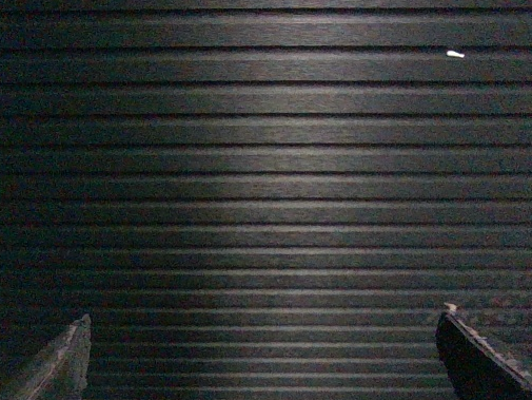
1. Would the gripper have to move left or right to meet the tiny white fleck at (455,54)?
right
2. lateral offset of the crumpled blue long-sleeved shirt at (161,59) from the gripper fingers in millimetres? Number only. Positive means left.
not in frame
